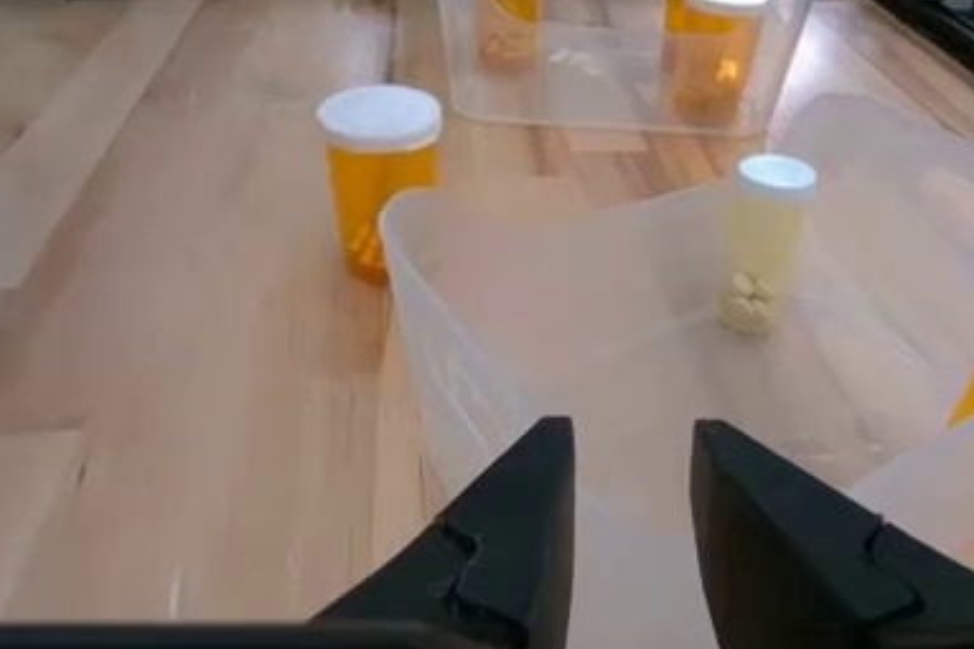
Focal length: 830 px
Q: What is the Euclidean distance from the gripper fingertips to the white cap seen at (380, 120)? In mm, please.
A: 224 mm
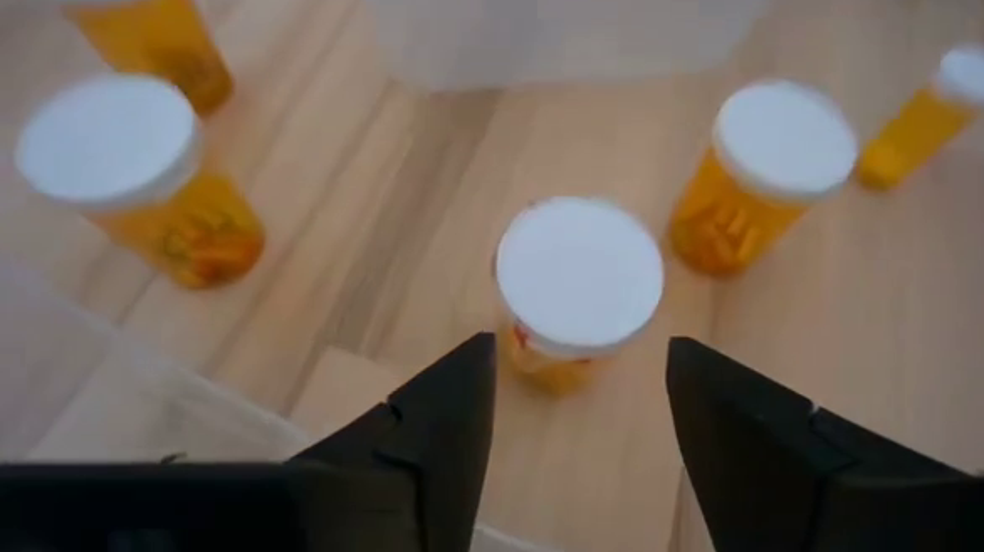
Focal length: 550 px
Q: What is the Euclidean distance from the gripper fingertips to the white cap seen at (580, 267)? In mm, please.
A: 37 mm
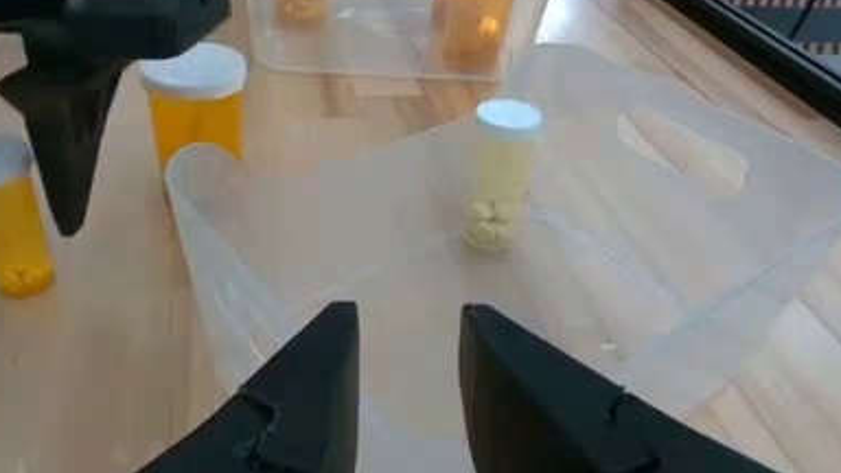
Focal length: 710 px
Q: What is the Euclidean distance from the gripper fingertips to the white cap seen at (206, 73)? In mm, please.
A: 225 mm
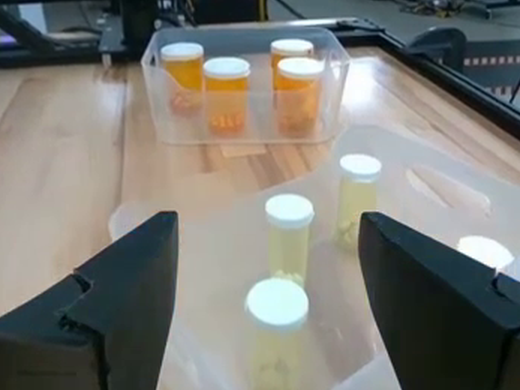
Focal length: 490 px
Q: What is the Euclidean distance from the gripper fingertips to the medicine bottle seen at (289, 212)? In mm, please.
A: 165 mm
